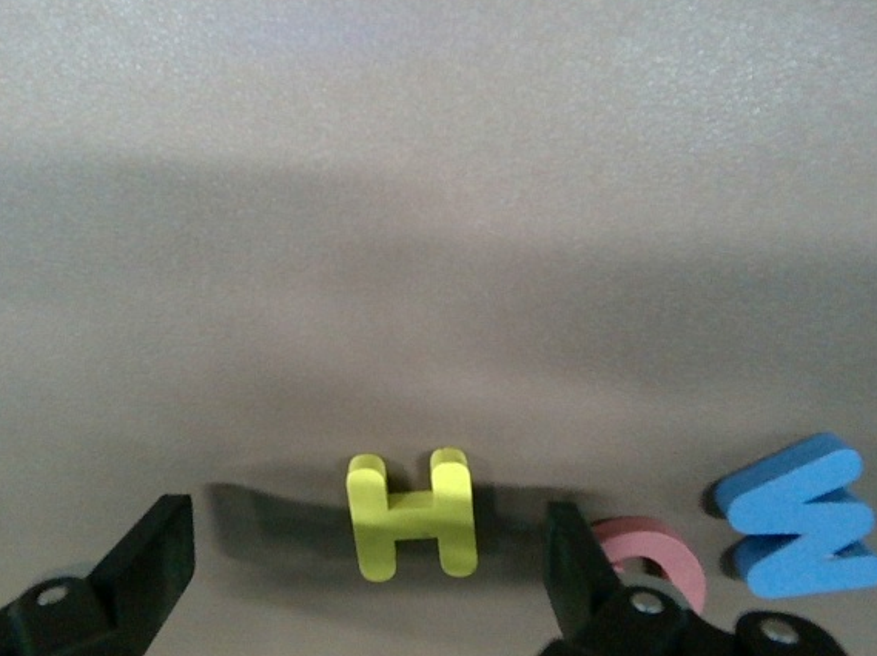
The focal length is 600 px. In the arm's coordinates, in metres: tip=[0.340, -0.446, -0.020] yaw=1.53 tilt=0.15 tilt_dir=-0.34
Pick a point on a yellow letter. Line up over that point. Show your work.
Yellow letter: pixel (438, 513)
Spot straight below the gripper: (369, 529)
Error right in the picture ≈ 0.018 m
Error up in the picture ≈ 0.016 m
Picture right, in the arm's axes = (cos(yaw), sin(yaw)) = (cos(1.53), sin(1.53)) = (0.041, 0.999)
Picture up, in the arm's axes = (-sin(yaw), cos(yaw)) = (-0.999, 0.041)
Move = error right × picture right + error up × picture up = 0.018 × (0.041, 0.999) + 0.016 × (-0.999, 0.041) = (-0.015, 0.019) m
New position = tip + move = (0.340, -0.446) + (-0.015, 0.019) = (0.325, -0.427) m
Length of the move = √((-0.015)² + 0.019²) = 0.024 m
Lined up before the move (within 0.02 m)? 0.024 ≥ 0.02, so no
